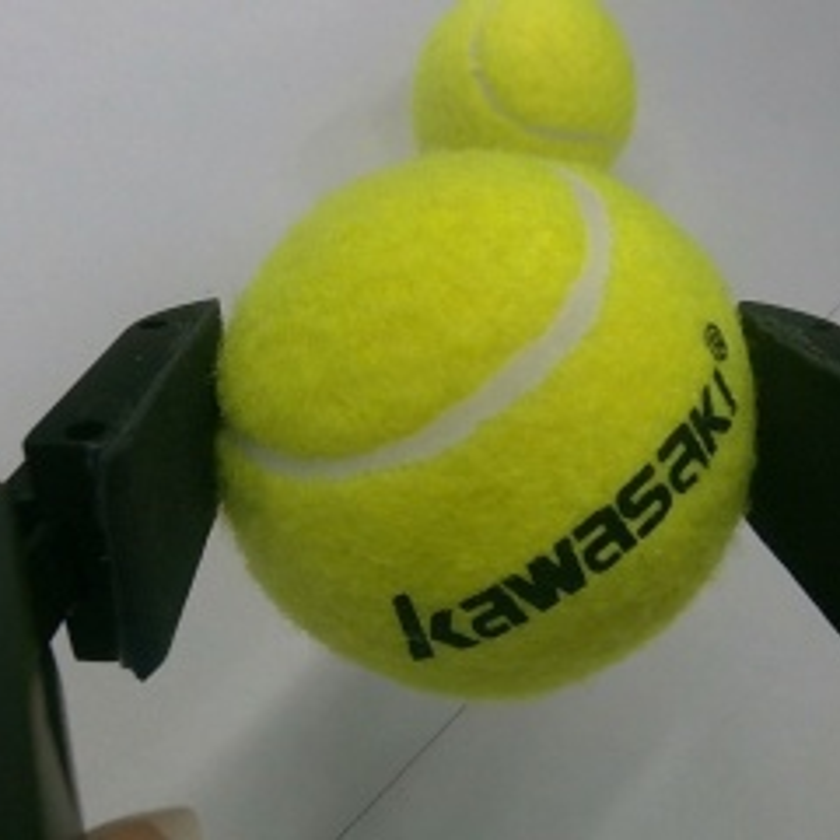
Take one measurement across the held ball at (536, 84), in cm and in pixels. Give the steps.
True size: about 6.1 cm
Edge pixels: (414, 84), (635, 84)
Size in the image = 635 - 414 = 221 px
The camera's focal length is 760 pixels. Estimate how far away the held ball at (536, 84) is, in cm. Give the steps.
Depth = focal length * true size / size in the image = 760 * 6.1 / 221 = 21.0 cm
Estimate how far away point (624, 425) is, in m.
0.08
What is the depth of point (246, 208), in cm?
24.1
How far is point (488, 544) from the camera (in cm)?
8.2
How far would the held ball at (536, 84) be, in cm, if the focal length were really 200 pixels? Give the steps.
Depth = focal length * true size / size in the image = 200 * 6.1 / 221 = 5.5 cm
